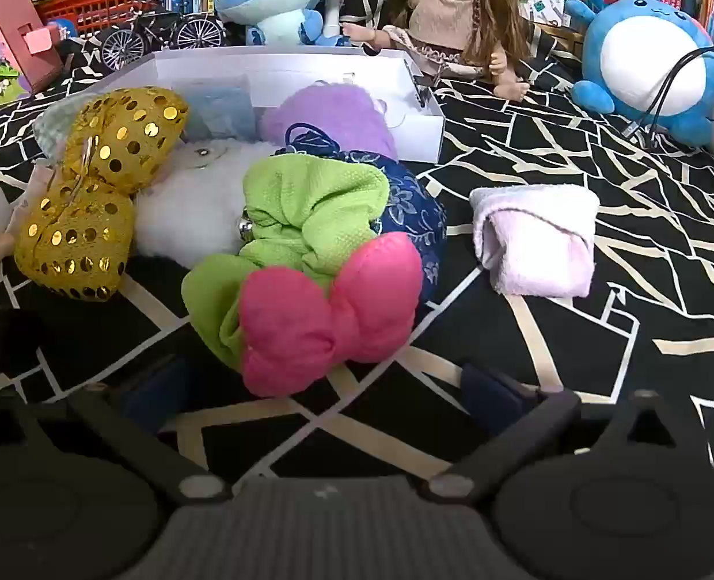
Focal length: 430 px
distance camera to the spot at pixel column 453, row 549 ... 5.0 cm
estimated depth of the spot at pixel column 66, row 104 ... 20.1 cm
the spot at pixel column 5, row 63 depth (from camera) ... 37.6 cm
